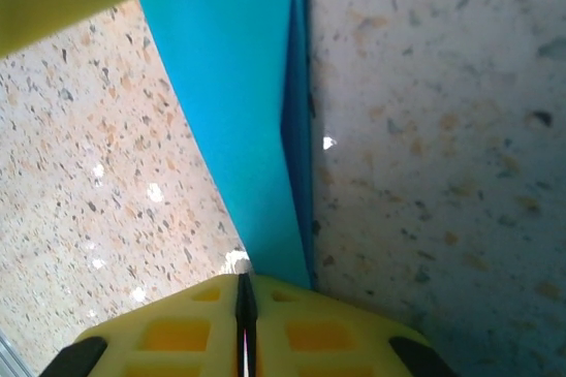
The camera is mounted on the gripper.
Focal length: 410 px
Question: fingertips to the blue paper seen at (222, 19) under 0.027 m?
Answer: no

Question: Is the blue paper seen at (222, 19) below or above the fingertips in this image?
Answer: above

